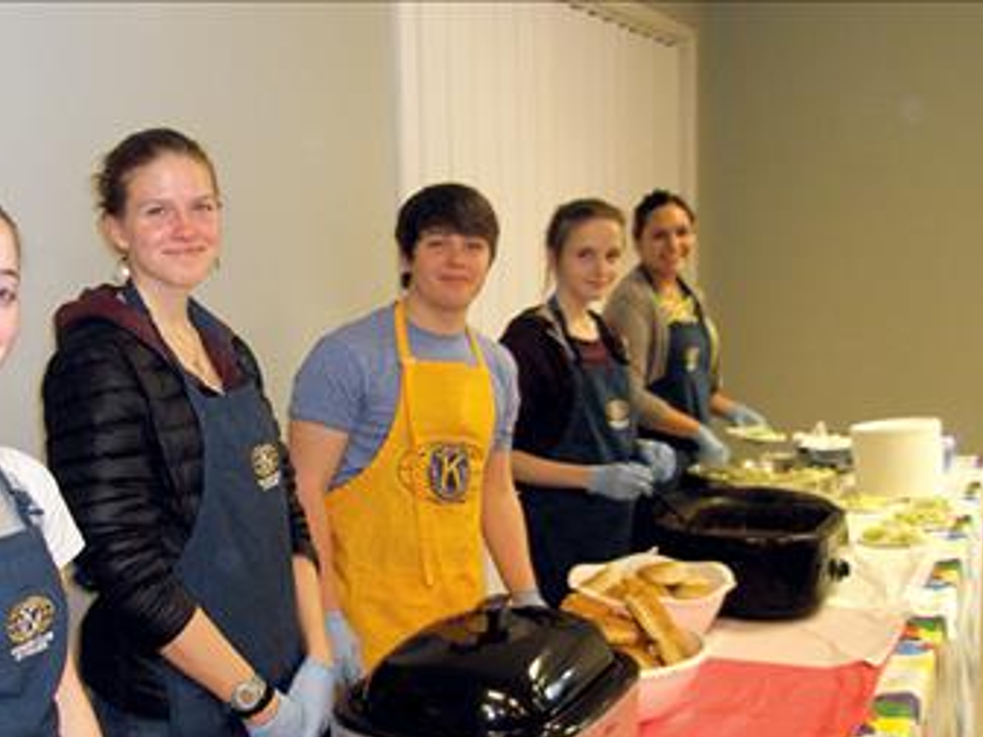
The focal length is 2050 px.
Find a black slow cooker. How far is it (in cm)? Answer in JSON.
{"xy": [487, 735], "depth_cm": 265.0}
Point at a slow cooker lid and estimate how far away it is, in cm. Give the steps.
Location: (490, 682)
Opposite edges: (337, 706), (630, 662)
Size in the image = sqrt((630 - 337)^2 + (706 - 662)^2) = 296 px
Actual size ≈ 39.6 cm
Depth = focal length * actual size / size in the image = 2050 * 39.6 / 296 = 274.3 cm
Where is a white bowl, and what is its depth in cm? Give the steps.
Location: (677, 606)
Opposite edges: (569, 577), (724, 598)
Size in the image = sqrt((724 - 569)^2 + (598 - 577)^2) = 156 px
Actual size ≈ 26.7 cm
Depth = focal length * actual size / size in the image = 2050 * 26.7 / 156 = 350.9 cm
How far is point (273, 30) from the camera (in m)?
4.662
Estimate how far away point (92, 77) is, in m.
3.990
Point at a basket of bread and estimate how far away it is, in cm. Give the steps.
Location: (650, 621)
Opposite edges: (612, 562), (688, 682)
Size in the image = sqrt((688 - 612)^2 + (682 - 562)^2) = 142 px
Actual size ≈ 22.7 cm
Depth = focal length * actual size / size in the image = 2050 * 22.7 / 142 = 327.7 cm
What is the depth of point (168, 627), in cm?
310.1
